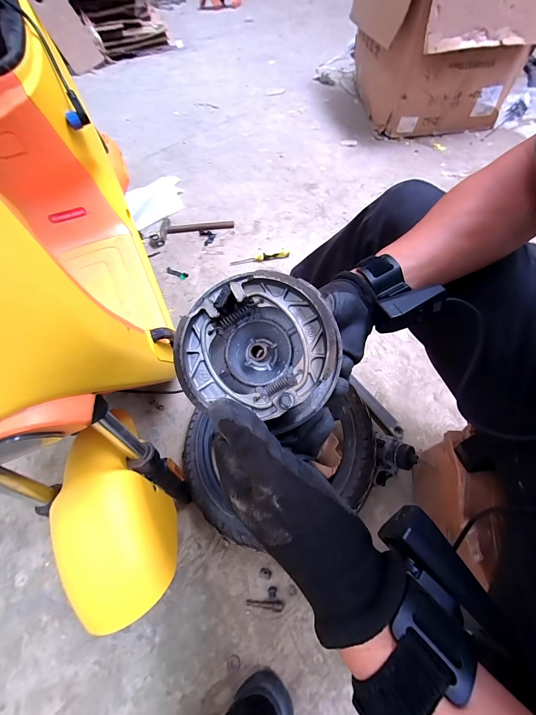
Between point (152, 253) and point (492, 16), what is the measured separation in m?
1.494

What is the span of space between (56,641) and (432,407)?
86.9 cm

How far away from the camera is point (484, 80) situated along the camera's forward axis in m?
1.152

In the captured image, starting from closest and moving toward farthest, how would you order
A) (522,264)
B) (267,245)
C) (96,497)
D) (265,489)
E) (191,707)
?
(265,489) → (522,264) → (96,497) → (191,707) → (267,245)

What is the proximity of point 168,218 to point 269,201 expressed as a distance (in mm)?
408

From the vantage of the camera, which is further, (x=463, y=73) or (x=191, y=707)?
(x=463, y=73)

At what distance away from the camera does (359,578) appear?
0.142m

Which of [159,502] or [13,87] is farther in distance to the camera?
[13,87]

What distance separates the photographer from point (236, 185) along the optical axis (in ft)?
4.039

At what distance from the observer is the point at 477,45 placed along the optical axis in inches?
41.42

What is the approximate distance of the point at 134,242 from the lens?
2.505ft

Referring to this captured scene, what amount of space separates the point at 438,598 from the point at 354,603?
6.1cm

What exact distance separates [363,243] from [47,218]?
0.732m

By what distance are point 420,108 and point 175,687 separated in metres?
1.958

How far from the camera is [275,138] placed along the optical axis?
1418 millimetres

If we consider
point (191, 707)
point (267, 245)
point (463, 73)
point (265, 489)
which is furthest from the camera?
point (463, 73)

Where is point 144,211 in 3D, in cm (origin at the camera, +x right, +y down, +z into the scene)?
(-50.6, -59.4, 114.3)

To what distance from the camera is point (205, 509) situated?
52.3cm

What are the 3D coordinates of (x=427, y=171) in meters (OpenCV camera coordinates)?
(0.678, -0.794, 1.193)

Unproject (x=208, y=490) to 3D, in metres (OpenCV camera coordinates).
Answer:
(-0.111, 0.250, 0.526)

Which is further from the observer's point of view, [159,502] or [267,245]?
[267,245]

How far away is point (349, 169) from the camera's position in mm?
1218

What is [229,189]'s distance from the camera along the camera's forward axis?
3.976 ft
